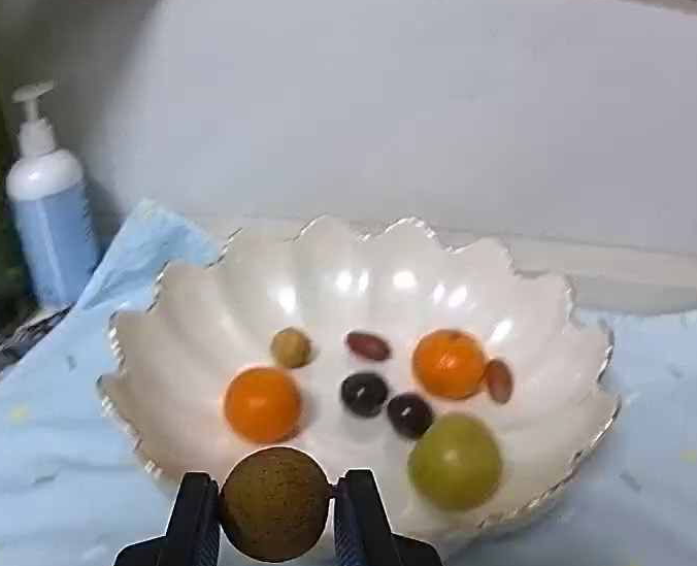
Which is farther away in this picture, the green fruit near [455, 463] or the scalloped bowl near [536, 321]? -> the scalloped bowl
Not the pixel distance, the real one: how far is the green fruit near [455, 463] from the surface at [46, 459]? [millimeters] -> roughly 236 mm
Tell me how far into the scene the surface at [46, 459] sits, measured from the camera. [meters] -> roughly 0.338 m
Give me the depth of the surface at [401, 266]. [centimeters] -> roughly 45.8 cm
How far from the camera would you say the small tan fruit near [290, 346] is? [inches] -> roughly 16.1 in
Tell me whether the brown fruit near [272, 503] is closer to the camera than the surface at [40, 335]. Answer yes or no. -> yes
